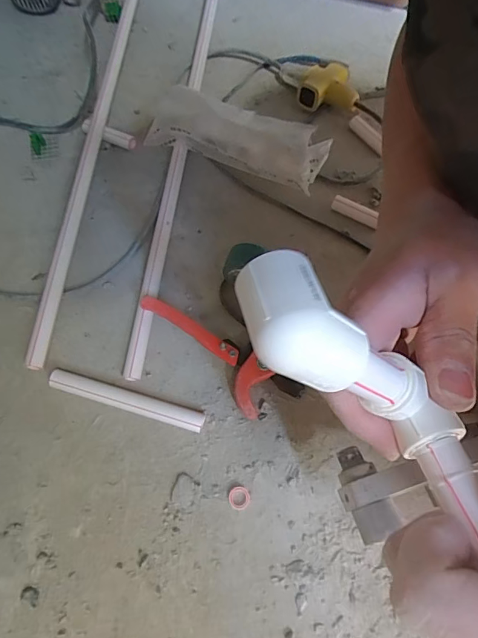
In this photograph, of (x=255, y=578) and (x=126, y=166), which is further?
(x=126, y=166)

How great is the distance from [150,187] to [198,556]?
1.534 feet

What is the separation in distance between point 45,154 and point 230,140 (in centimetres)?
28.0

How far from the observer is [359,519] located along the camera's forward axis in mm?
320

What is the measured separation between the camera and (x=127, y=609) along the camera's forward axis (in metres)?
0.38

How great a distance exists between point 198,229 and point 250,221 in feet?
0.24

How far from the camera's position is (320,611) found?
0.38 meters

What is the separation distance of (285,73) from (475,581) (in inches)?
28.48

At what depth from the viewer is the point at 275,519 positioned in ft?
1.36

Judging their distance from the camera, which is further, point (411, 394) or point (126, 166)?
point (126, 166)

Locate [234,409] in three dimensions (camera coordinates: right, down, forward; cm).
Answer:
(-0.5, 9.9, 45.7)

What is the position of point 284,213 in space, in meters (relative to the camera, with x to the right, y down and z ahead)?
(0.062, -0.144, 0.572)

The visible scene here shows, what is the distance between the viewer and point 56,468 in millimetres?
428

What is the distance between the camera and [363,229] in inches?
22.17

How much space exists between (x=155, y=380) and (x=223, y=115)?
35.2cm

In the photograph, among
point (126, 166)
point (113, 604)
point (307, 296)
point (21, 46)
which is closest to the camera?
point (307, 296)

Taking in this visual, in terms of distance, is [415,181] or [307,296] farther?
[415,181]

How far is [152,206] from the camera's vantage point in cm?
57.7

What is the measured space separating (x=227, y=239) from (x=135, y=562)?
1.249 feet

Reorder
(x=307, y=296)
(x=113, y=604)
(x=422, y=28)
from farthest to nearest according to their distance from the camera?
1. (x=113, y=604)
2. (x=422, y=28)
3. (x=307, y=296)

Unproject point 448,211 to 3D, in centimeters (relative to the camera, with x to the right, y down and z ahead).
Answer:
(11.1, -5.7, 22.3)

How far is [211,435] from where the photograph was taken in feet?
1.47

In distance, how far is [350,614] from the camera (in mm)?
384
